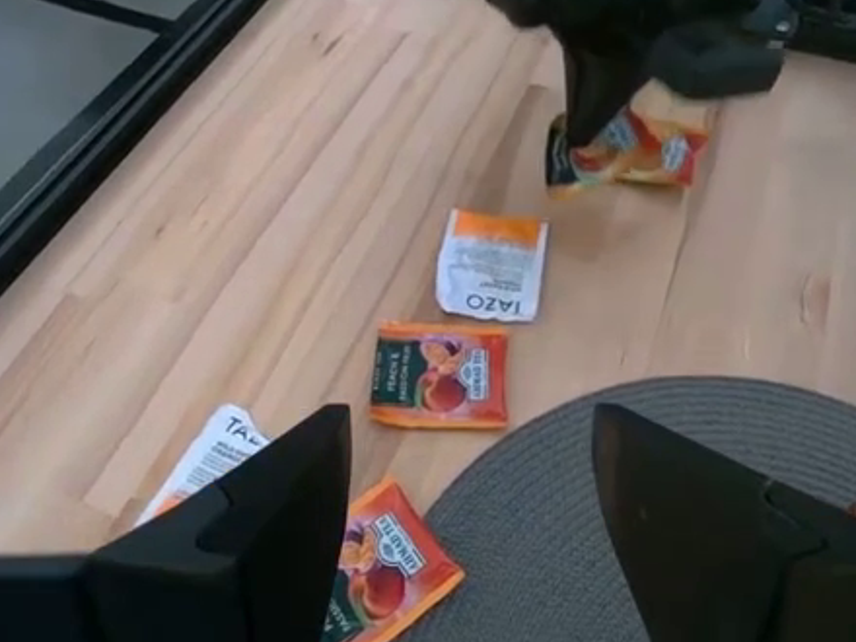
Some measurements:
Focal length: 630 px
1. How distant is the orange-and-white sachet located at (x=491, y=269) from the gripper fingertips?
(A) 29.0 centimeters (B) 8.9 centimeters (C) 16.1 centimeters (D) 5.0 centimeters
A
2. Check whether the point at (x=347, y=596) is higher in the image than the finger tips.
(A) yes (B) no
B
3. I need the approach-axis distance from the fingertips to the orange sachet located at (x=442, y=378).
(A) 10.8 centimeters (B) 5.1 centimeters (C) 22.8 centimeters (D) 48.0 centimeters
C
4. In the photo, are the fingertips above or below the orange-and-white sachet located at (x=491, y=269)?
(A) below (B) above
A
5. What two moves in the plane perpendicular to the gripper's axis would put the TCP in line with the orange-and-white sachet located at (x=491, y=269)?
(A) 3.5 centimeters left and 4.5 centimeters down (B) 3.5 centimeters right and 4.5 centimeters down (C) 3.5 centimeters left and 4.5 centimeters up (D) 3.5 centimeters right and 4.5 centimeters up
B
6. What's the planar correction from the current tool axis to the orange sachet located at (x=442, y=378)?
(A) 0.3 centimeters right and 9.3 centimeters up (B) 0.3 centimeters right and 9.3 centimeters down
B
